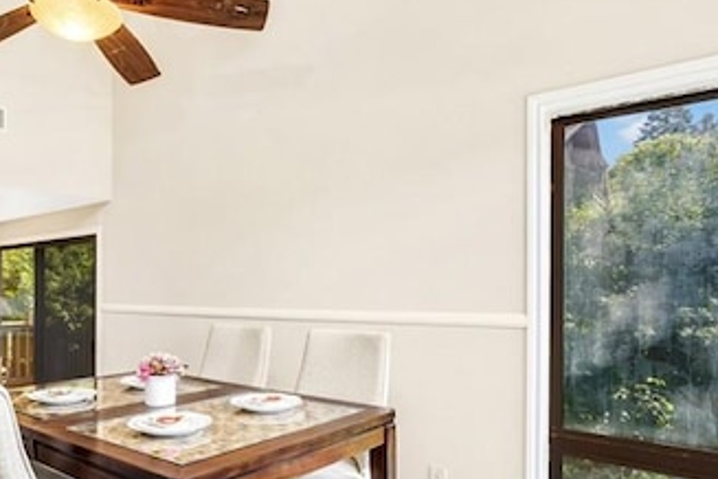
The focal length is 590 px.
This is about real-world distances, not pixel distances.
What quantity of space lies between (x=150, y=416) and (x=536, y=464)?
1.88 m

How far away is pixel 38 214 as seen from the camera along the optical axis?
5.48 m

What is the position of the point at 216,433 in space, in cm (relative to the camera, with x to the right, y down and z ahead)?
(-49, 66, 189)

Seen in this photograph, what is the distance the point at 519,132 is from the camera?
309cm

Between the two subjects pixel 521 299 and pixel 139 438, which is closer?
pixel 139 438

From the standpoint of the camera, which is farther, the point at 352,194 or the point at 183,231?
the point at 183,231

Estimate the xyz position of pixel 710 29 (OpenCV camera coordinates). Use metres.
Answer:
(1.32, -0.80, 2.73)

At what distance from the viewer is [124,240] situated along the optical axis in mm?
4766

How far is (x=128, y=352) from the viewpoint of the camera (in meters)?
4.68

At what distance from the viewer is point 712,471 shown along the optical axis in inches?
105

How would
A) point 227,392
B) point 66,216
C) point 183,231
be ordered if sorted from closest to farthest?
point 227,392 → point 183,231 → point 66,216

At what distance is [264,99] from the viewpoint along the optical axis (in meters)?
3.98

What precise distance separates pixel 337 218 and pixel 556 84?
131cm

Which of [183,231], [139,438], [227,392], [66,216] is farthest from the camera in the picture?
[66,216]

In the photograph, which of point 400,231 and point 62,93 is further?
point 62,93

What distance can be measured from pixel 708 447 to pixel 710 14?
1.73m

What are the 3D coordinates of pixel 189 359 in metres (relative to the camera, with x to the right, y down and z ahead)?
(-1.30, 0.92, 4.27)

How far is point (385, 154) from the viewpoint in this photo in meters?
3.45

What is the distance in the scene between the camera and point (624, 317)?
292cm

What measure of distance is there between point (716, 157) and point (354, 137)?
5.54ft

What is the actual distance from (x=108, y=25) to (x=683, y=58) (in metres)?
2.30

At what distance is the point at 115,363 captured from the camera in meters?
4.75

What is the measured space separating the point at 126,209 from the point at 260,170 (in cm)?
152
